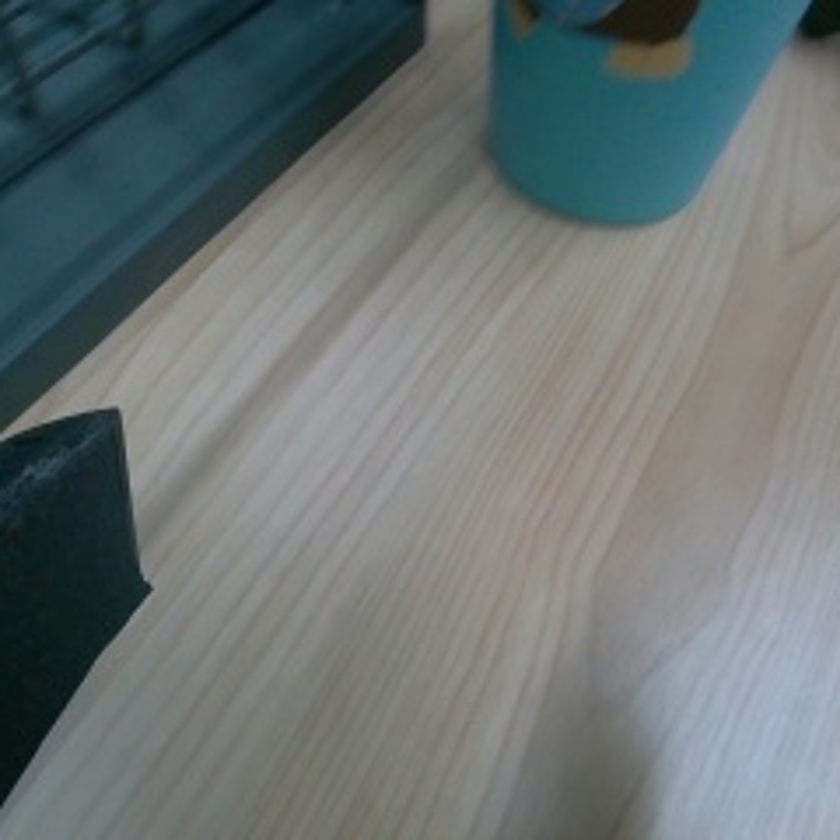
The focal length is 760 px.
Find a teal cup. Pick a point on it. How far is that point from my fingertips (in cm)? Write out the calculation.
Where the fingertips would meet: pixel (488, 471), depth ~ 11.4 cm
Teal cup: pixel (628, 78), depth ~ 15.5 cm
Ahead = object depth - fingertip depth = 15.5 - 11.4 = 4.1 cm
Right of the fingertips ~ 3.2 cm
Down from the fingertips ~ -7.8 cm
Distance = sqrt(ahead**2 + right**2 + down**2) = sqrt(4.1**2 + 3.2**2 + (-7.8)**2) = 9.4 cm
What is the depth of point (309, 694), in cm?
12.8
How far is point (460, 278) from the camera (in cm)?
18.2
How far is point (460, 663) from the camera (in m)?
0.132
